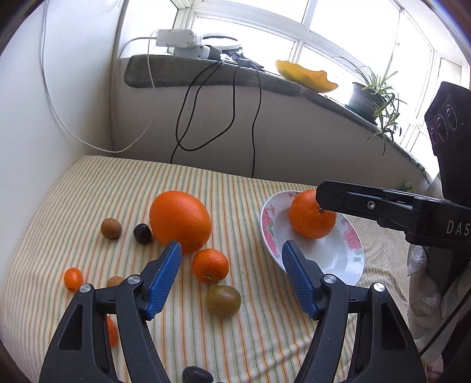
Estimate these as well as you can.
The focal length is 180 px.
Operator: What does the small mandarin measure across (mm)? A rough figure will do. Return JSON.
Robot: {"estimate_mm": 37}
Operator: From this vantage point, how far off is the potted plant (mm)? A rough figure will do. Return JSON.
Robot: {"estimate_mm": 385}
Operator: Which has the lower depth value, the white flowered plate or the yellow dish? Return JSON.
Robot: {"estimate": "white flowered plate"}
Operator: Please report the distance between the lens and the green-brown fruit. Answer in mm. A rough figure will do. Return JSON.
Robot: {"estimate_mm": 143}
